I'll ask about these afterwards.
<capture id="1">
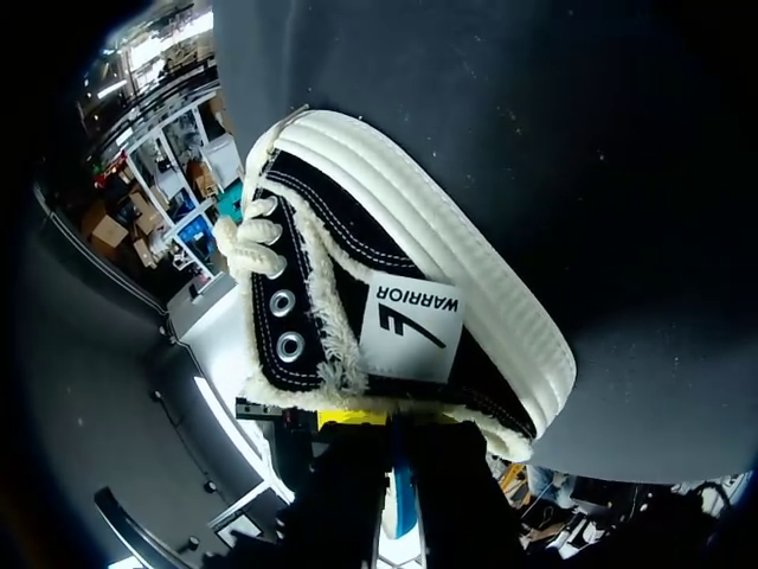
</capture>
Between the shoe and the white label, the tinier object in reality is the white label.
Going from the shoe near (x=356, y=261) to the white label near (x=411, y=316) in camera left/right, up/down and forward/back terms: 0.019 metres to the right, 0.020 metres down and 0.010 metres back.
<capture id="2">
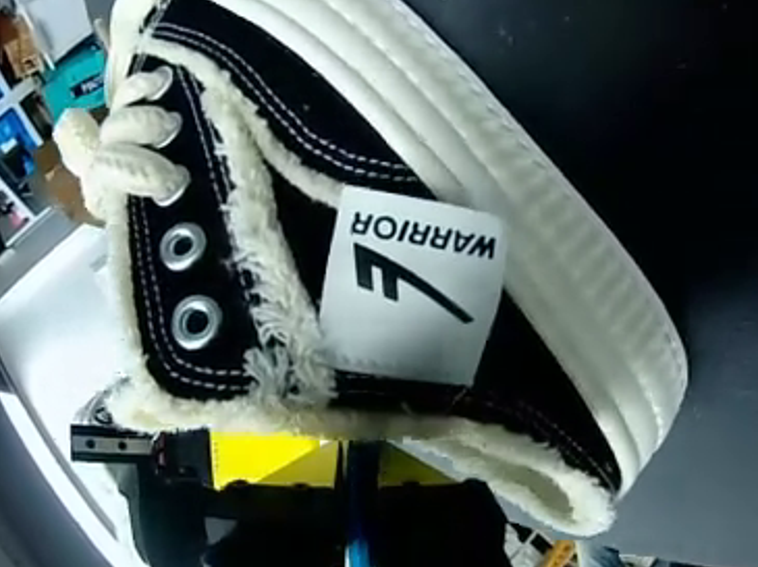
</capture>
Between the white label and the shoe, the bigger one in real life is the shoe.
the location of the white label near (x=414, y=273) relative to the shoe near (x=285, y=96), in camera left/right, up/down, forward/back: 0.027 metres to the right, 0.042 metres down and 0.014 metres back
